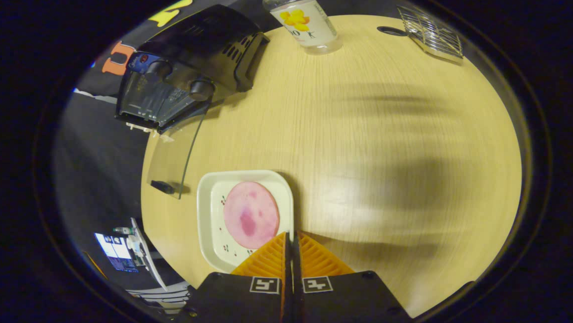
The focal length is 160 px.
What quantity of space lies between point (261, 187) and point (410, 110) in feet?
0.61

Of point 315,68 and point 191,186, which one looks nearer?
point 315,68

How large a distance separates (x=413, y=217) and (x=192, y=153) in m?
0.36

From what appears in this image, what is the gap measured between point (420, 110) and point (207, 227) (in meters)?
0.32

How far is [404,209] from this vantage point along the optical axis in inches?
4.28

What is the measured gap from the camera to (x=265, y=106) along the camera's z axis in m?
0.21

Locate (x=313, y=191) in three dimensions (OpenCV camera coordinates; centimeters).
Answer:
(2.6, 3.4, 15.5)

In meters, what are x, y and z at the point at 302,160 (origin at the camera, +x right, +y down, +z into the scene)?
(0.017, -0.002, 0.168)

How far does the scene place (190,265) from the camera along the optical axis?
0.24 m

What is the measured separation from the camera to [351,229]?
0.13 meters

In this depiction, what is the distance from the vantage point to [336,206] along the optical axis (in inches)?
5.53

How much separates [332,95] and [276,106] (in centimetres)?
7.5

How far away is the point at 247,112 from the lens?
228mm

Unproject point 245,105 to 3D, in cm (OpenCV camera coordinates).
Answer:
(-6.4, -9.9, 23.4)

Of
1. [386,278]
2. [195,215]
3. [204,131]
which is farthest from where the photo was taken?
[204,131]

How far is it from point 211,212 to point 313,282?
195mm

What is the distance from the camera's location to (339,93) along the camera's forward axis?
163 mm

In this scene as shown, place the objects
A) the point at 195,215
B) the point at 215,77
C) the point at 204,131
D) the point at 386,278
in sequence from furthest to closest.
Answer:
1. the point at 204,131
2. the point at 195,215
3. the point at 215,77
4. the point at 386,278

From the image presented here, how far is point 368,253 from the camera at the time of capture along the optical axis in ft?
0.37

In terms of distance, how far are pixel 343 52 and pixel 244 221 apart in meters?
0.29

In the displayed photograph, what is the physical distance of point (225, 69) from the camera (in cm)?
18.4

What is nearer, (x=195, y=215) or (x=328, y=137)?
(x=328, y=137)

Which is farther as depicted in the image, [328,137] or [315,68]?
[315,68]
